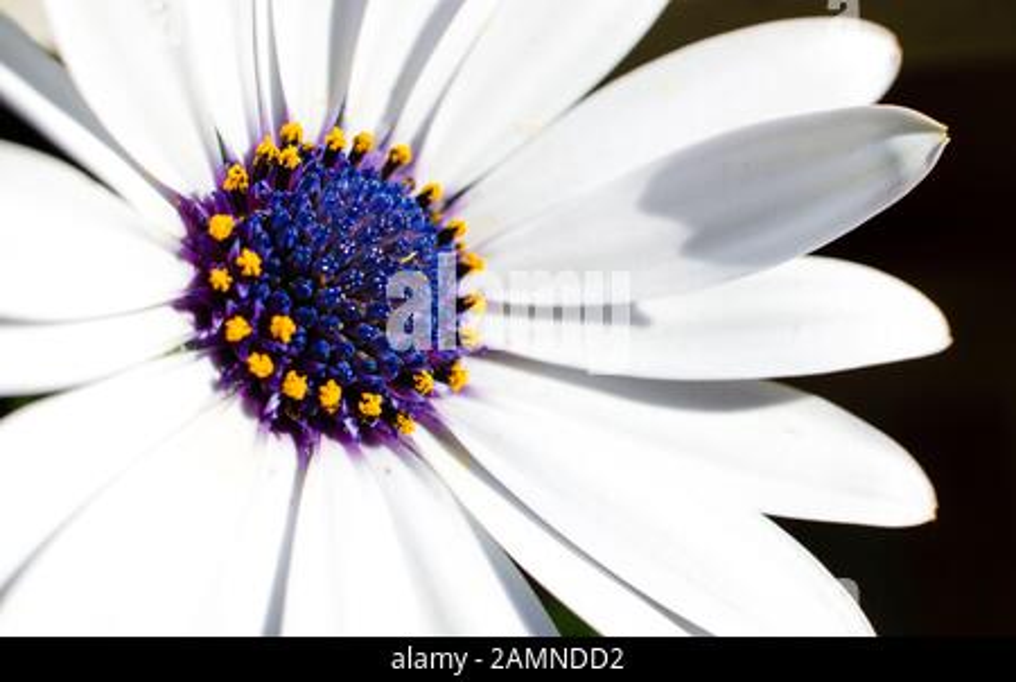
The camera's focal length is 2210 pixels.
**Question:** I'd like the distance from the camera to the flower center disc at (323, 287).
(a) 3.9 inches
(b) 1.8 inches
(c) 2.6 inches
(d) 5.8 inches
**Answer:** (a)

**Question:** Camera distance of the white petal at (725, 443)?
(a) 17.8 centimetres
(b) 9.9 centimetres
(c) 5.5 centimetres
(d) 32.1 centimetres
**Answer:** (b)

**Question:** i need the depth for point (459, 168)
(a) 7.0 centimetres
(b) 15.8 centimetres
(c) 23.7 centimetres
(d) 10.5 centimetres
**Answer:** (d)

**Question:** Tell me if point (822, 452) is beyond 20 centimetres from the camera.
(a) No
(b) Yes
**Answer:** (a)

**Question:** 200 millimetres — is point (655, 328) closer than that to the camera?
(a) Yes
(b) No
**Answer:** (a)

